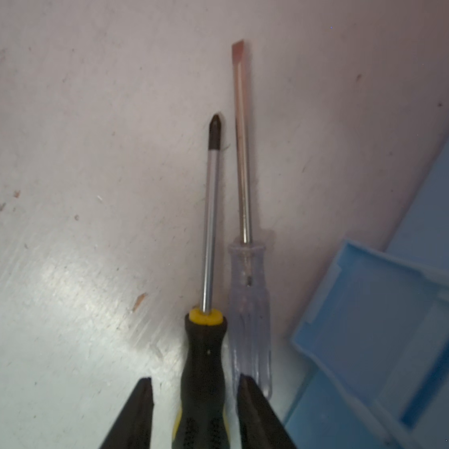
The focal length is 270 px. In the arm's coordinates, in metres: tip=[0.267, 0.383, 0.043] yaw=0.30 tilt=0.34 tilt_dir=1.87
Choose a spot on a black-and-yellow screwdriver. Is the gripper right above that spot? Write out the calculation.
Black-and-yellow screwdriver: at (199, 435)
Where the gripper would land: (189, 368)
Gap right in the image ≈ 0.004 m
Gap up in the image ≈ -0.025 m
Image right, in the arm's axes = (cos(yaw), sin(yaw)) = (cos(0.30), sin(0.30)) = (0.955, 0.296)
Image up, in the arm's axes = (-sin(yaw), cos(yaw)) = (-0.296, 0.955)
Move = gap right × image right + gap up × image up = 0.004 × (0.955, 0.296) + (-0.025) × (-0.296, 0.955) = (0.011, -0.023) m
Goal = tip + move = (0.267, 0.383) + (0.011, -0.023) = (0.278, 0.360) m
Length of the move = √(0.011² + (-0.023)²) = 0.025 m
Lined up (within 0.02 m)? 0.025 ≥ 0.02, so no
